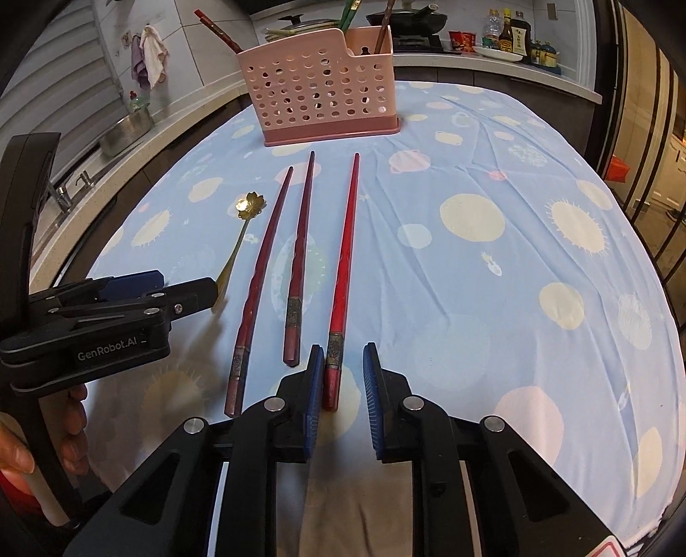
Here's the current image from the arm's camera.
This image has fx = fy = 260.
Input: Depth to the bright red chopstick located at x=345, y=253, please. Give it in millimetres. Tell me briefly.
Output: The bright red chopstick located at x=345, y=253 has a depth from the camera of 171 millimetres.
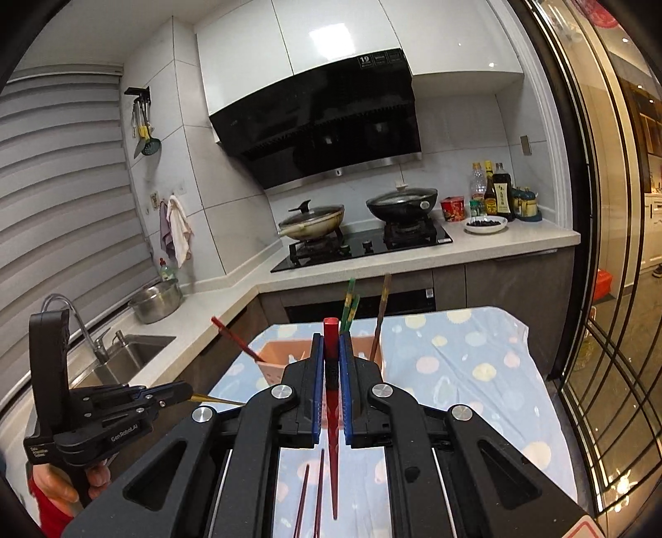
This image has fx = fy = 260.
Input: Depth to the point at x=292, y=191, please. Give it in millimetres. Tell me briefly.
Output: The point at x=292, y=191 has a depth from the camera of 1423 millimetres.
